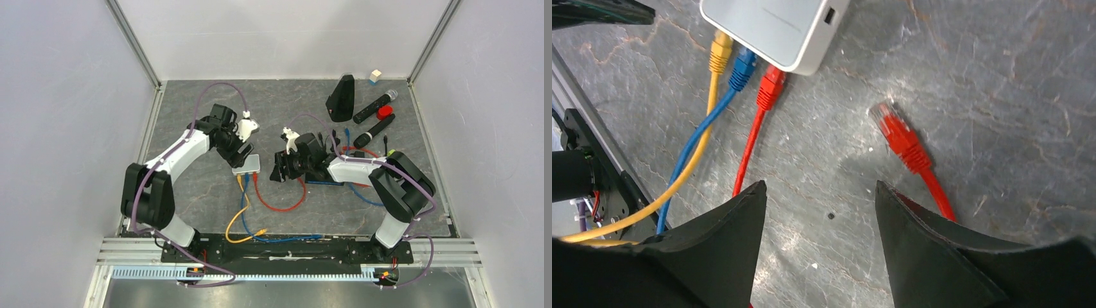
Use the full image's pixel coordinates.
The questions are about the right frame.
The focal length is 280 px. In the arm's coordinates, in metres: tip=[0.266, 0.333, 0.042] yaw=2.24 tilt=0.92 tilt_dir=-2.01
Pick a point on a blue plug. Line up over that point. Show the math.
Blue plug: at (743, 69)
Going straight down, the gripper lands at: (848, 177)
Error right in the image ≈ -0.076 m
Error up in the image ≈ 0.074 m
Image right, in the arm's axes = (cos(yaw), sin(yaw)) = (cos(2.24), sin(2.24)) = (-0.620, 0.784)
Image up, in the arm's axes = (-sin(yaw), cos(yaw)) = (-0.784, -0.620)
Move = error right × image right + error up × image up = -0.076 × (-0.620, 0.784) + 0.074 × (-0.784, -0.620) = (-0.011, -0.105) m
Goal = tip + move = (0.266, 0.333) + (-0.011, -0.105) = (0.255, 0.228) m
Distance to move = √((-0.011)² + (-0.105)²) = 0.106 m
Lined up before the move (within 0.02 m)? 0.106 ≥ 0.02, so no
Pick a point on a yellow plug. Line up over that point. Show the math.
Yellow plug: at (720, 52)
Going straight down, the gripper lands at: (848, 177)
Error right in the image ≈ -0.099 m
Error up in the image ≈ 0.090 m
Image right, in the arm's axes = (cos(yaw), sin(yaw)) = (cos(2.24), sin(2.24)) = (-0.620, 0.784)
Image up, in the arm's axes = (-sin(yaw), cos(yaw)) = (-0.784, -0.620)
Move = error right × image right + error up × image up = -0.099 × (-0.620, 0.784) + 0.090 × (-0.784, -0.620) = (-0.009, -0.133) m
Goal = tip + move = (0.266, 0.333) + (-0.009, -0.133) = (0.257, 0.200) m
Distance to move = √((-0.009)² + (-0.133)²) = 0.133 m
Lined up before the move (within 0.02 m)? 0.133 ≥ 0.02, so no
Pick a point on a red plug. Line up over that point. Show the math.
Red plug: at (769, 89)
Going straight down, the gripper lands at: (848, 177)
Error right in the image ≈ -0.052 m
Error up in the image ≈ 0.059 m
Image right, in the arm's axes = (cos(yaw), sin(yaw)) = (cos(2.24), sin(2.24)) = (-0.620, 0.784)
Image up, in the arm's axes = (-sin(yaw), cos(yaw)) = (-0.784, -0.620)
Move = error right × image right + error up × image up = -0.052 × (-0.620, 0.784) + 0.059 × (-0.784, -0.620) = (-0.014, -0.077) m
Goal = tip + move = (0.266, 0.333) + (-0.014, -0.077) = (0.252, 0.256) m
Distance to move = √((-0.014)² + (-0.077)²) = 0.078 m
Lined up before the move (within 0.02 m)? 0.078 ≥ 0.02, so no
